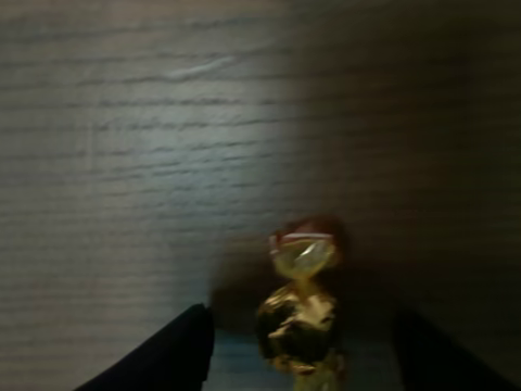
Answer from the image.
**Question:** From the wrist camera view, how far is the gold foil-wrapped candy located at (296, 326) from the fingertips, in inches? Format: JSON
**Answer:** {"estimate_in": 0.4}

